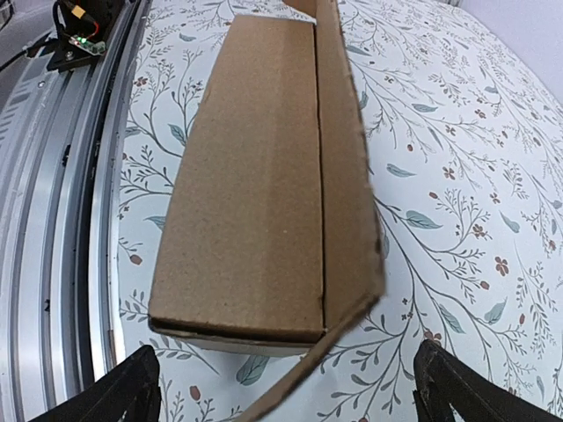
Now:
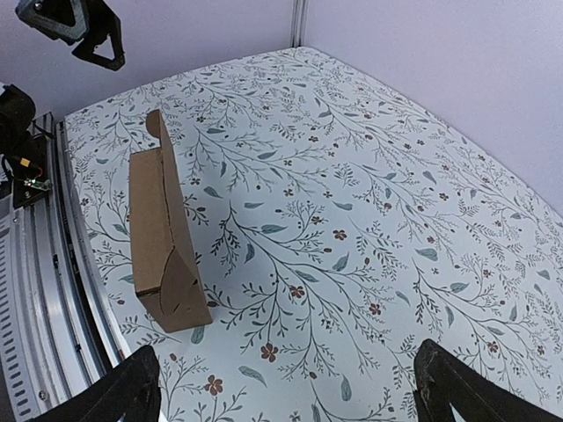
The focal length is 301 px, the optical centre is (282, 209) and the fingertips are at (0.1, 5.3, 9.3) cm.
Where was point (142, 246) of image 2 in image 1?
[205, 188]
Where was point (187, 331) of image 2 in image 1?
[236, 356]
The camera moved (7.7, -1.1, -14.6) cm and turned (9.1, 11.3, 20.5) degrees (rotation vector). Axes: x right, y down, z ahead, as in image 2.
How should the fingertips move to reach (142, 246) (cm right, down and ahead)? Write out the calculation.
In image 1: (205, 188)
Lens distortion: too large to triangulate
Depth by eye ≈ 23.2 cm
Right of the camera ≈ -11.8 cm
Down from the camera ≈ 3.1 cm
Offset = (right, down, depth) - fingertips = (-11.8, 3.1, 23.2) - (0.1, 5.3, 9.3) = (-11.9, -2.2, 13.9) cm
Between the fingers? no
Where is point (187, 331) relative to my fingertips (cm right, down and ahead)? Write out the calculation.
In image 1: (236, 356)
Lens distortion: significant, but it mostly cancels in the depth
Corrected for the turn = (236, 356) rotated by (-9.1, -11.3, -20.5) degrees = (239, 446)
Disparity in y = 446 - 331 = 115 px
Pixels from centre = 446 - 209 = 237 px
Depth = (focal length × move down - pixels from centre × move ahead) / disparity = (301 × (-1.1) - 237 × (-14.6)) / 115 = (-331.1 - (-3460.2)) / 115 = 3129.1 / 115 = 27.2 cm
Right of the camera ≈ -9.4 cm
Down from the camera ≈ 12.1 cm
Offset = (right, down, depth) - fingertips = (-9.4, 12.1, 27.2) - (0.1, 5.3, 9.3) = (-9.5, 6.8, 17.9) cm
Between the fingers? no
